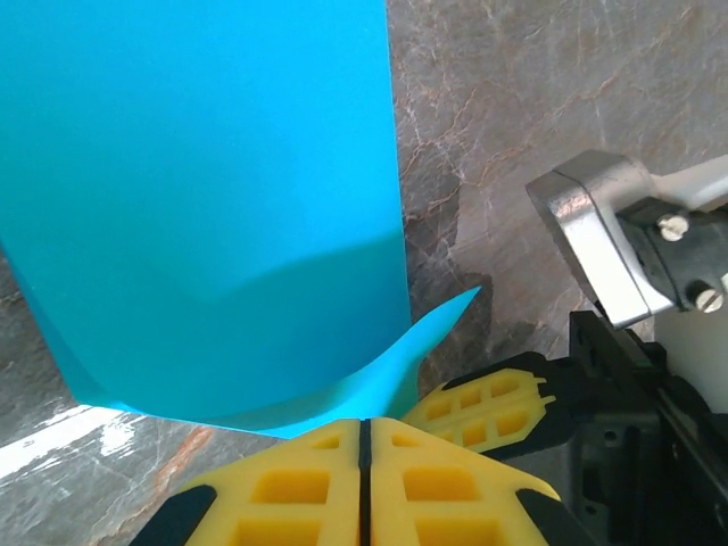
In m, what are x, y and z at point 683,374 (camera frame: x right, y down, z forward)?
(0.091, 0.028, 0.124)

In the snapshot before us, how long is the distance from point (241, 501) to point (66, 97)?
0.078m

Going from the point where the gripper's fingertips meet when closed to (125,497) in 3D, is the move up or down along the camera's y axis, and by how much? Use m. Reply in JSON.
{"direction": "down", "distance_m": 0.021}

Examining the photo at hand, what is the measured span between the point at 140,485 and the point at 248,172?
8.3cm

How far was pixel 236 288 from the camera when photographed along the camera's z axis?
0.112 m

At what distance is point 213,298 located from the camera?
10.9cm

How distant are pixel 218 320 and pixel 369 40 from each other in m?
0.082

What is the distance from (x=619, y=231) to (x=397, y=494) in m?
0.080

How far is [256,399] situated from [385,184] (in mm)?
71

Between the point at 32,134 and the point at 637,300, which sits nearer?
the point at 32,134

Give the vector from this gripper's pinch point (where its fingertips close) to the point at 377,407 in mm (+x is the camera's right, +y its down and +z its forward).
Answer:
(5, 11, 58)

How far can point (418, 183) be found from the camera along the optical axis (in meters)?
0.140

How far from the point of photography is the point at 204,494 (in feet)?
0.203

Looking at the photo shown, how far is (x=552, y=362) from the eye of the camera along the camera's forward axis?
15.2cm

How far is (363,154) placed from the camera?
124 millimetres

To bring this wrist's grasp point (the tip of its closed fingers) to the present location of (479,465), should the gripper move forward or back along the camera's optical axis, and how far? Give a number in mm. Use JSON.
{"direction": "back", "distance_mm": 24}

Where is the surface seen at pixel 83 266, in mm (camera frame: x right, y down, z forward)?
(-56, -2, 91)

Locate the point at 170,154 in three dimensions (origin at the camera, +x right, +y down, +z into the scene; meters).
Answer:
(-0.041, -0.026, 0.096)

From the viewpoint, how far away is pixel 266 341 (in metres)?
0.121

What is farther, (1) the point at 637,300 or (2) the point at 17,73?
(1) the point at 637,300

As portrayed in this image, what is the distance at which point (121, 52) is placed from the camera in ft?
0.283

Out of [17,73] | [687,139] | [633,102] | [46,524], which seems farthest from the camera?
[687,139]

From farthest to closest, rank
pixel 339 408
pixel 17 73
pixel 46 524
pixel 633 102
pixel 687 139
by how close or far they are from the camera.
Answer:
pixel 687 139 > pixel 633 102 > pixel 339 408 > pixel 46 524 > pixel 17 73

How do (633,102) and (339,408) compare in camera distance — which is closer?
(339,408)

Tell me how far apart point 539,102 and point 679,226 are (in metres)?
0.088

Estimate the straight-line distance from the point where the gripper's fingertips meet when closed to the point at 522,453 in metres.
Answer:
0.049

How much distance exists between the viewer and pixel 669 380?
126 mm
